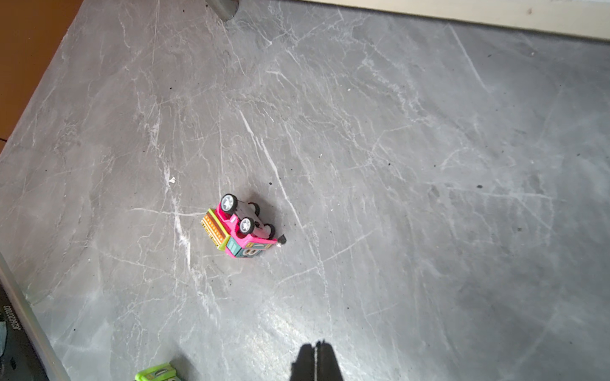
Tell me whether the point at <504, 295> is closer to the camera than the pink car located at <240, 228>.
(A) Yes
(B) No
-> (A)
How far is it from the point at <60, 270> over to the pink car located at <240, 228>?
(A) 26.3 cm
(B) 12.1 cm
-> (A)
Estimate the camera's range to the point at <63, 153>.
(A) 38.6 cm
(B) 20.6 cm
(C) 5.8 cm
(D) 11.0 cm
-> (A)
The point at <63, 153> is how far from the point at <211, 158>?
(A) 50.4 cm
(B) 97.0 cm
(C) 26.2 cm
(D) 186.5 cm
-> (C)
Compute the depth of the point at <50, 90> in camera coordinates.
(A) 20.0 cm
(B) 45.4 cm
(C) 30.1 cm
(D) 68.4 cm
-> (B)
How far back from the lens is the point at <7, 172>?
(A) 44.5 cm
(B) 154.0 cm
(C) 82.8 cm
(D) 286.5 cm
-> (A)
